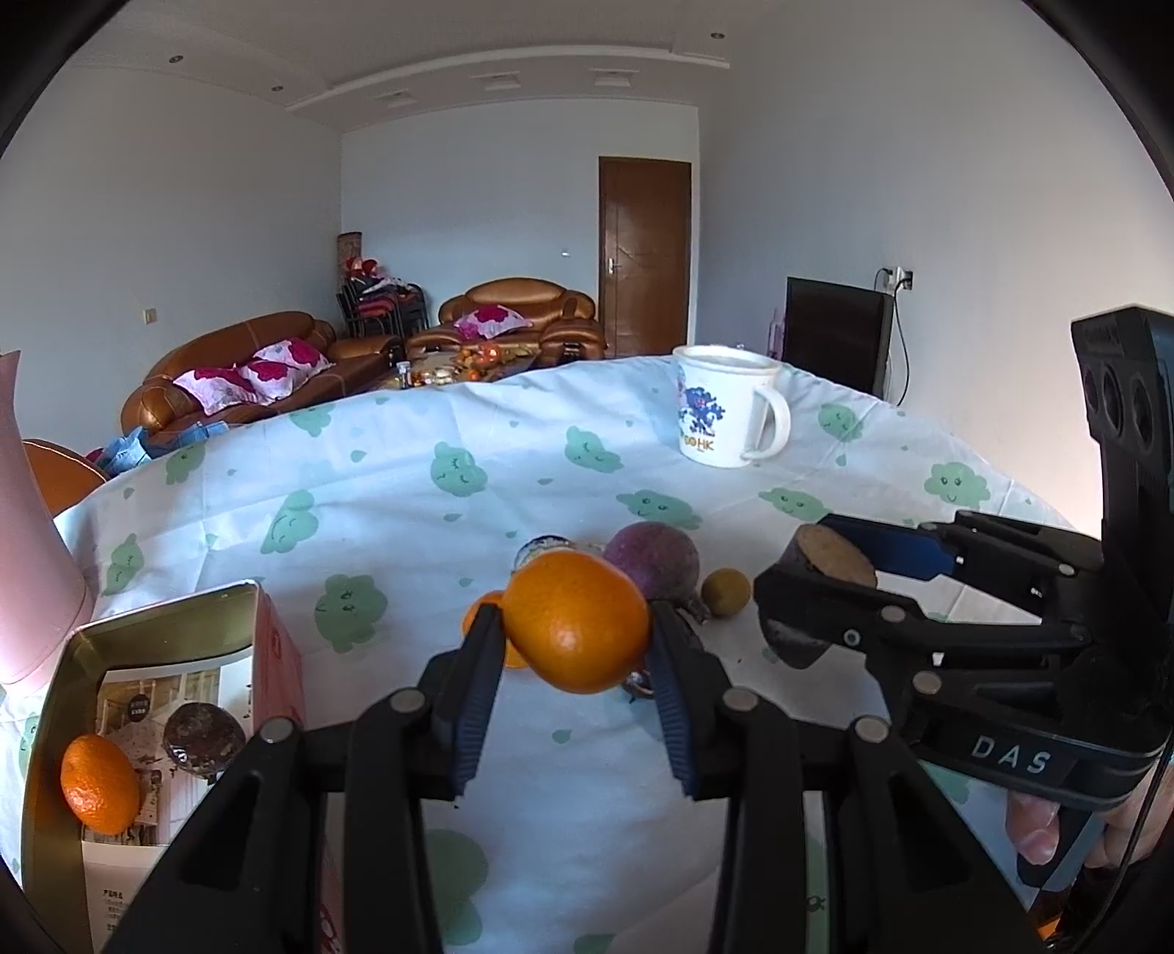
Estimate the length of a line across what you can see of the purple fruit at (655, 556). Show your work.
Actual size: about 4.7 cm
Edges: (625, 527), (695, 594)
Size in the image = sqrt((695 - 625)^2 + (594 - 527)^2) = 97 px
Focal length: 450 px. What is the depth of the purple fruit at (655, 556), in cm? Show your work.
Depth = focal length * actual size / size in the image = 450 * 4.7 / 97 = 21.8 cm
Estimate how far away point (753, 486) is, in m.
0.36
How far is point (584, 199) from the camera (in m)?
3.45
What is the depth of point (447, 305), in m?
3.54
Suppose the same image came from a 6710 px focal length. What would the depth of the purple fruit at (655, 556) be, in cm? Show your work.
Depth = focal length * actual size / size in the image = 6710 * 4.7 / 97 = 325.1 cm
